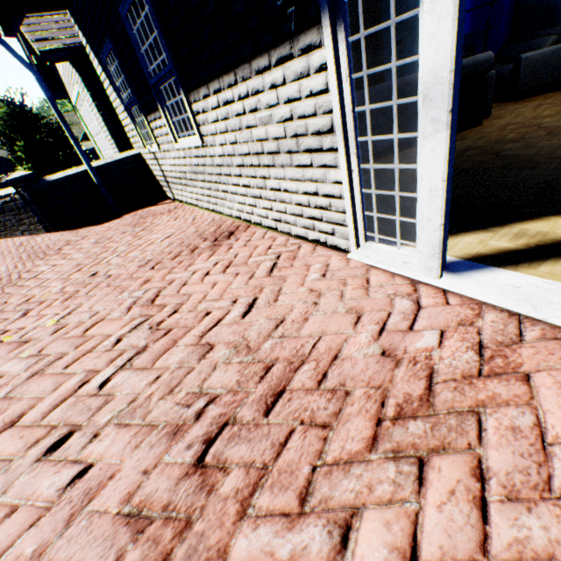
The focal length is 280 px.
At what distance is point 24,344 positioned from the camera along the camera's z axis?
8.13 ft

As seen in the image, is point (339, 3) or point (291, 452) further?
point (339, 3)

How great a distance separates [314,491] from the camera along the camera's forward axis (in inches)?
43.6

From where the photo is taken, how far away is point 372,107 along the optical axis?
4156 mm

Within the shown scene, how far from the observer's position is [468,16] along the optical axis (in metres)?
7.91

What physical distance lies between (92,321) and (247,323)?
1.56 metres

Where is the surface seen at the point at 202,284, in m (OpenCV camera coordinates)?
(-0.74, 0.04, 2.69)

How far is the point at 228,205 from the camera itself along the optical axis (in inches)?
154

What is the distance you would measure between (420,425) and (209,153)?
3.57m

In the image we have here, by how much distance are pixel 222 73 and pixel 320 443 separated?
9.77 feet

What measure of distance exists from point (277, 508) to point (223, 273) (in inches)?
79.5

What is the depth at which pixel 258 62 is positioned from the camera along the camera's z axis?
2.12 metres

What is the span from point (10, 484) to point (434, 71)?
285 cm

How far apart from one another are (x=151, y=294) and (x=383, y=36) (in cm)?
1182

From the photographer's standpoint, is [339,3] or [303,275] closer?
[339,3]

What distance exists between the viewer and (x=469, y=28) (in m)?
8.02

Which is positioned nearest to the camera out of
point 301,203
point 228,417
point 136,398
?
point 228,417

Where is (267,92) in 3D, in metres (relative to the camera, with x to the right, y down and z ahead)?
(-0.10, -1.48, 2.20)

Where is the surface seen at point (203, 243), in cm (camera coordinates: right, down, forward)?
(-98, -48, 359)

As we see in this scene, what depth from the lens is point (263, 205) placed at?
124 inches

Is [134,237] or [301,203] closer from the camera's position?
[301,203]

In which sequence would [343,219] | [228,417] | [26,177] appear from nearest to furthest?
1. [228,417]
2. [343,219]
3. [26,177]

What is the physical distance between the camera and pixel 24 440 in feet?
5.31
